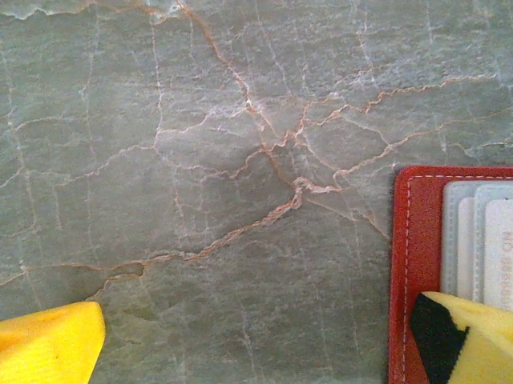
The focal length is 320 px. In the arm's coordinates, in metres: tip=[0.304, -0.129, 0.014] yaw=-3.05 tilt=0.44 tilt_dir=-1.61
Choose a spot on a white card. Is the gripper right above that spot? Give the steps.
White card: at (498, 288)
Where the gripper would land: (256, 304)
Offset right in the picture ≈ 0.070 m
Offset up in the picture ≈ 0.006 m
Picture right, in the arm's axes = (cos(yaw), sin(yaw)) = (cos(-3.05), sin(-3.05)) = (-0.996, -0.091)
Picture up, in the arm's axes = (-sin(yaw), cos(yaw)) = (0.091, -0.996)
Move = offset right * picture right + offset up * picture up = 0.070 * (-0.996, -0.091) + 0.006 * (0.091, -0.996) = (-0.069, -0.012) m
Goal = tip + move = (0.304, -0.129) + (-0.069, -0.012) = (0.235, -0.141) m
Length of the move = sqrt((-0.069)^2 + (-0.012)^2) = 0.070 m
Lined up (within 0.02 m)? 0.070 >= 0.02, so no
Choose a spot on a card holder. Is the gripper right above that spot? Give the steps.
Card holder: at (421, 184)
Where the gripper would land: (256, 304)
Offset right in the picture ≈ 0.051 m
Offset up in the picture ≈ 0.037 m
Picture right, in the arm's axes = (cos(yaw), sin(yaw)) = (cos(-3.05), sin(-3.05)) = (-0.996, -0.091)
Picture up, in the arm's axes = (-sin(yaw), cos(yaw)) = (0.091, -0.996)
Move = offset right * picture right + offset up * picture up = 0.051 * (-0.996, -0.091) + 0.037 * (0.091, -0.996) = (-0.047, -0.041) m
Goal = tip + move = (0.304, -0.129) + (-0.047, -0.041) = (0.257, -0.170) m
Length of the move = sqrt((-0.047)^2 + (-0.041)^2) = 0.062 m
Lined up (within 0.02 m)? 0.062 >= 0.02, so no
